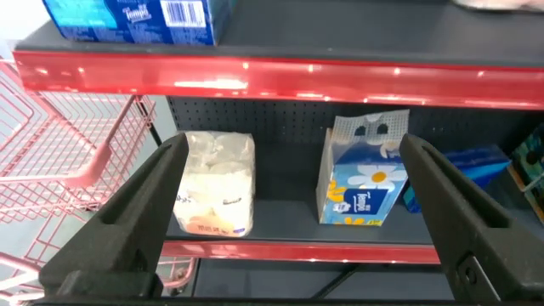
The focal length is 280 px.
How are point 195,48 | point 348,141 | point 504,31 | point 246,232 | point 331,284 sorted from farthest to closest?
point 331,284
point 246,232
point 348,141
point 504,31
point 195,48

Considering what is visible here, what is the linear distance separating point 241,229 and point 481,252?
53.3 centimetres

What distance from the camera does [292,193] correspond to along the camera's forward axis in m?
0.674

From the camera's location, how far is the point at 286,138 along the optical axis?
0.776 meters

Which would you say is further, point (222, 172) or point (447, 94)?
point (222, 172)

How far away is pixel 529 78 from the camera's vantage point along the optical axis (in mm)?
275

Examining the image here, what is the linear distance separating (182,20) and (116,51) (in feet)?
0.250

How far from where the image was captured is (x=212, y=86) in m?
0.283

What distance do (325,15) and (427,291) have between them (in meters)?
0.969

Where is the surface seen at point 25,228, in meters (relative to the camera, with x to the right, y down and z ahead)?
(-1.044, 0.317, 1.174)

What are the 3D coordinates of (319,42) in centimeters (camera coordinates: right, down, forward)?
(5.0, -11.5, 29.1)

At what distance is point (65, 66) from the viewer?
28.4 cm

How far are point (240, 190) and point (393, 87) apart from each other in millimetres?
315

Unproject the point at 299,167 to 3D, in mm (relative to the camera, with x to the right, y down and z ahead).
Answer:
(72, 38, 725)

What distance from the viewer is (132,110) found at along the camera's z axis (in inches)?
24.51

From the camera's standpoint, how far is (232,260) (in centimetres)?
98.4

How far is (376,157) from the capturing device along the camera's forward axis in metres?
0.480

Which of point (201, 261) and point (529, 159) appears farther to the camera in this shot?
point (201, 261)

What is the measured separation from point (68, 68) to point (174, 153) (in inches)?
10.15

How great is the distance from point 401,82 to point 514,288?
0.248m

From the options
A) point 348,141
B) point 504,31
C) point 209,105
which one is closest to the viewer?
point 504,31

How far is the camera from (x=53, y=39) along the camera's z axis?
11.55 inches

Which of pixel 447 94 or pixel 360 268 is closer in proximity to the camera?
pixel 447 94
